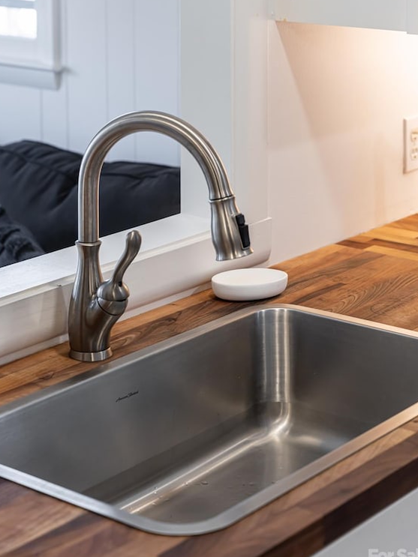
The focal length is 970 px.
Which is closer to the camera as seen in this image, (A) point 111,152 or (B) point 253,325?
(B) point 253,325

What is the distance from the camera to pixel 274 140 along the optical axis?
1752mm

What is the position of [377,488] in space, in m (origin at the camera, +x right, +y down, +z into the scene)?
(0.18, 0.22, 1.04)

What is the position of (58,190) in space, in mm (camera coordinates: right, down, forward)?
(-387, -226, 2505)

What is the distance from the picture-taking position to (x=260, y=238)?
1757mm

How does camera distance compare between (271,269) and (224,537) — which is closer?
(224,537)

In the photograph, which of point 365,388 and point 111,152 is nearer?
point 365,388

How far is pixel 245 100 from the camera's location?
1666 mm

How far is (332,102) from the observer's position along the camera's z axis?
1855 millimetres

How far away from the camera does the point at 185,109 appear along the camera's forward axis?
1718mm

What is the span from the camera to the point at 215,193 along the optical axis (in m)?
1.19

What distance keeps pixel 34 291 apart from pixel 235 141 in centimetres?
48

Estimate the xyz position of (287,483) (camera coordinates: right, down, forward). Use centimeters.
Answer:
(8, 22, 103)

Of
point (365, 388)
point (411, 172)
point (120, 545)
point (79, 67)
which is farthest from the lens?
point (79, 67)

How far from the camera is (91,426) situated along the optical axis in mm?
1313

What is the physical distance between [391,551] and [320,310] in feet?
1.75

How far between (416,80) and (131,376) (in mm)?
1041

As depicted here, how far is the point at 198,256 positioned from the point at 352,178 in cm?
45

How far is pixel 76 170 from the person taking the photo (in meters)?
2.55

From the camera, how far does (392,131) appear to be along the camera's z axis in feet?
6.62

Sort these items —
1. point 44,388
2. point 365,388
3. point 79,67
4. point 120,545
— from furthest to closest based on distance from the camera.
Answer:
point 79,67 → point 365,388 → point 44,388 → point 120,545

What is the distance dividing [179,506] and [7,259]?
915 millimetres

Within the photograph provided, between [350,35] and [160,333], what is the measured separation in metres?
0.75
